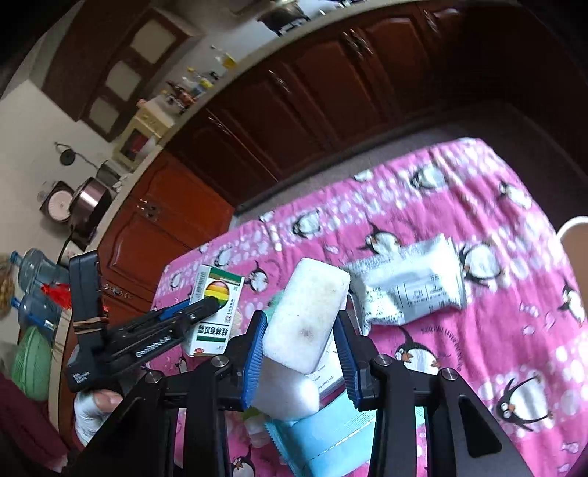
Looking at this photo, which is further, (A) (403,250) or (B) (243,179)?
(B) (243,179)

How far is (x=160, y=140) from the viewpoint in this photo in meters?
1.03

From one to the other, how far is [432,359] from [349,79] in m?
1.16

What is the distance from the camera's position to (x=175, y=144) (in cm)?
107.0

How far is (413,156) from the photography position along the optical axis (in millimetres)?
278

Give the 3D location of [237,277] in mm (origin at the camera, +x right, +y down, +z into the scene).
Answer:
(-63, 19, 242)

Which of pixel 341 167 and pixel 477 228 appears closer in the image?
pixel 477 228

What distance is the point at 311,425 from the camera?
0.14 meters

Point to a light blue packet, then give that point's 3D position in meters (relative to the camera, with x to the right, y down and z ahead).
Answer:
[331, 440], at (0.026, 0.132, 0.126)

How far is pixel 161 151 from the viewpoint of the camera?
1063 mm

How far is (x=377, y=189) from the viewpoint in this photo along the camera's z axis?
0.958ft

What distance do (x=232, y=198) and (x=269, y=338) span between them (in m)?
1.49

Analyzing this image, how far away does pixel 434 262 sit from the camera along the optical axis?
178 mm

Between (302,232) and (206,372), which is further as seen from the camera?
(302,232)

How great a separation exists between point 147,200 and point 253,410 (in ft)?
3.69

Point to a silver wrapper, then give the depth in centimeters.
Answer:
(412, 294), 17.7 centimeters

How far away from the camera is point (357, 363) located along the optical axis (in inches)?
2.95

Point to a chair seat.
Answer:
(577, 242)

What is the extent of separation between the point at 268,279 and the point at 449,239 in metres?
0.25

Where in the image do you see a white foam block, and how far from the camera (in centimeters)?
[307, 323], 10.9 centimeters

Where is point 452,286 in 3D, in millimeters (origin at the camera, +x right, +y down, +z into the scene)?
(140, 22, 166)
